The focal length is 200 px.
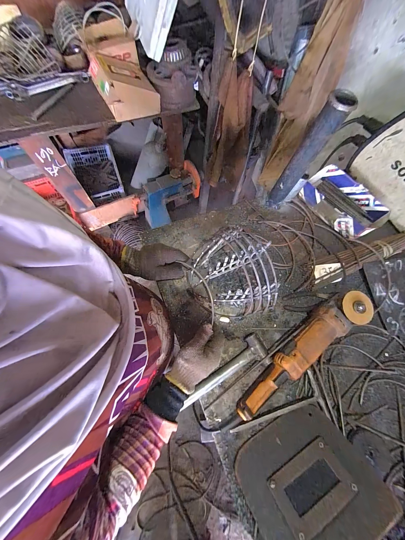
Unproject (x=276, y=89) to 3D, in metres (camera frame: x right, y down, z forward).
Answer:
(0.357, -0.869, 0.956)

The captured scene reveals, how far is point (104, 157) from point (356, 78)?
5.024 ft

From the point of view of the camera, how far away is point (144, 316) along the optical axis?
351 millimetres

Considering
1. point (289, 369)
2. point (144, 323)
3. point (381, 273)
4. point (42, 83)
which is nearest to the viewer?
point (144, 323)

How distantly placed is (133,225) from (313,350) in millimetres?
1363

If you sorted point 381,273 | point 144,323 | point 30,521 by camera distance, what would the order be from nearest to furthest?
point 30,521, point 144,323, point 381,273

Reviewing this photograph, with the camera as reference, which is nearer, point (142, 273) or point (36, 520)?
point (36, 520)

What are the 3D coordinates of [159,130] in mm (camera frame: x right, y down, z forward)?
(-272, -882, 1251)

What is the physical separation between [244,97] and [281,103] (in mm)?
159

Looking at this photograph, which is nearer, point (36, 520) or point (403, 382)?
point (36, 520)

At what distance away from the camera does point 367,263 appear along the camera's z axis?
21.71 inches

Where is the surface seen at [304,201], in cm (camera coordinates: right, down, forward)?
(33.0, -22.2, 64.4)

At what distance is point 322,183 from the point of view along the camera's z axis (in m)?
0.677

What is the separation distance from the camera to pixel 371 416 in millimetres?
449

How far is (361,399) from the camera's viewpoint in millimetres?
459

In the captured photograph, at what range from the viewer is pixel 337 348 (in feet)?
1.624

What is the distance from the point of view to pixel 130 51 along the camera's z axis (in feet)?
2.939

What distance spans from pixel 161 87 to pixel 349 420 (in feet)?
4.394

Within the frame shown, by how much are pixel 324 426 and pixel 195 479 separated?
3.464 ft

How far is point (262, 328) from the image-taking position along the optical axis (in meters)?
0.506

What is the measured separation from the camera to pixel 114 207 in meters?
1.354

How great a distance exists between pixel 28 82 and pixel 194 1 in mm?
1033

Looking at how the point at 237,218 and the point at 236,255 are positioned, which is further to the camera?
the point at 237,218
